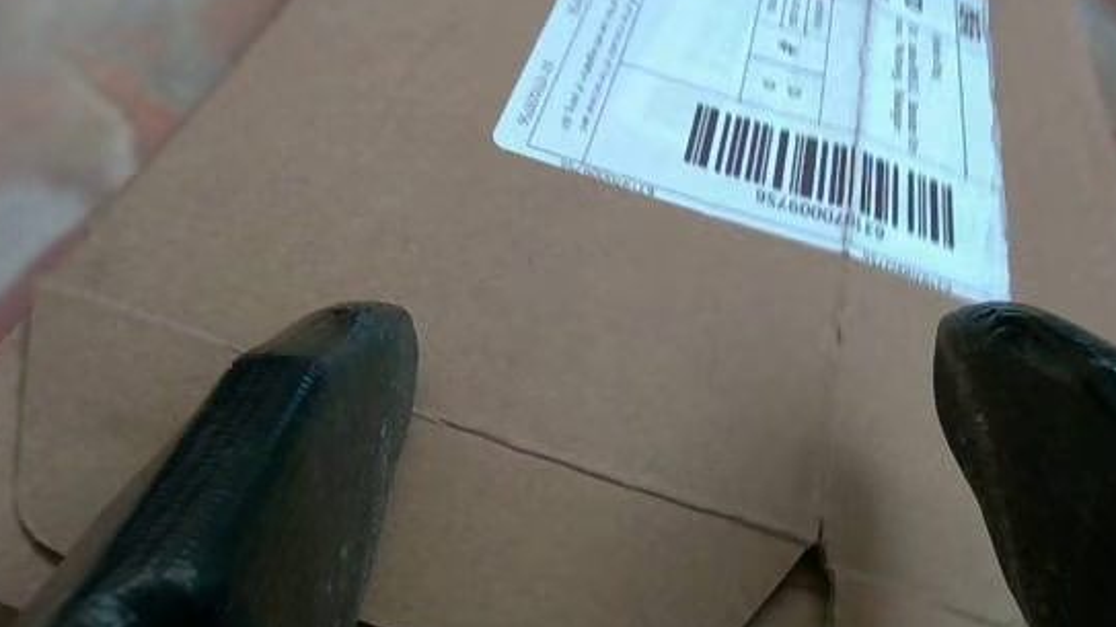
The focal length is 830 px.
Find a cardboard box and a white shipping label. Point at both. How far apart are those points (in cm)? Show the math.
Cardboard box: pixel (677, 401), depth ~ 11.4 cm
White shipping label: pixel (763, 72), depth ~ 16.5 cm
Offset across the image ~ 6.1 cm
Depth offset = 16.5 - 11.4 = 5.1 cm
Total distance = sqrt(offset across the image**2 + depth offset**2) = sqrt(6.1**2 + 5.1**2) = 8.0 cm
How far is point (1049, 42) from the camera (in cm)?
19.8
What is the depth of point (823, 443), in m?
0.113
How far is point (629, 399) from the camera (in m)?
0.114
